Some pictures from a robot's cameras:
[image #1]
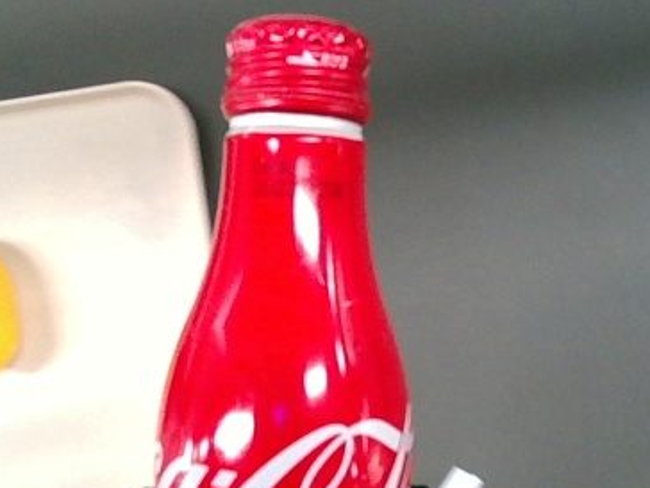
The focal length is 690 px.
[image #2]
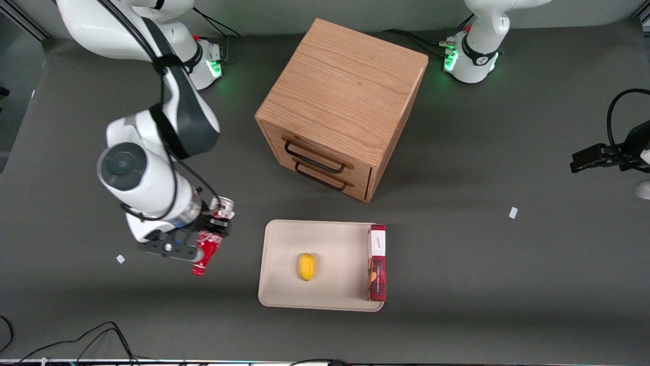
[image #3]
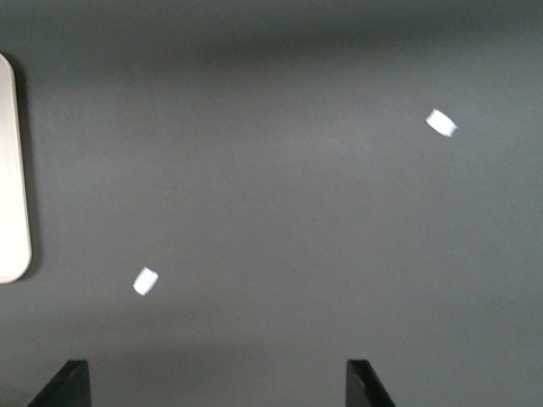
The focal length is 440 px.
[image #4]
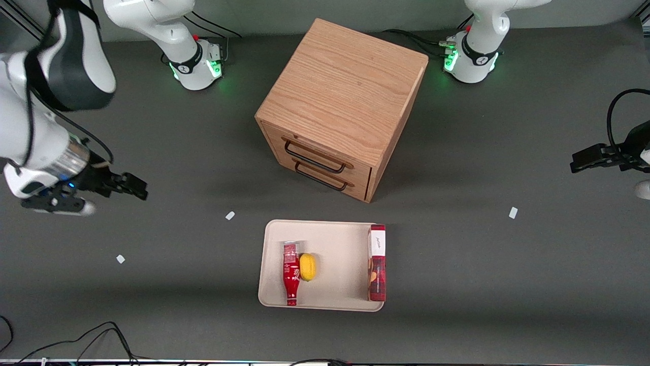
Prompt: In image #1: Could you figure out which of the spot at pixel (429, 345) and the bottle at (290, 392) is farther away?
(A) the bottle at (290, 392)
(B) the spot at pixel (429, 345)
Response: B

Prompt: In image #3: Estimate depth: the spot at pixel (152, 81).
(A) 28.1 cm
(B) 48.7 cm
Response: B

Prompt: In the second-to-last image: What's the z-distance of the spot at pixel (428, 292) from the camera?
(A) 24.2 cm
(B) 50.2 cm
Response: B

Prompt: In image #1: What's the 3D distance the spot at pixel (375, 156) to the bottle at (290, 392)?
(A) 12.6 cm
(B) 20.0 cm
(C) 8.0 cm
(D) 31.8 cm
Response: D

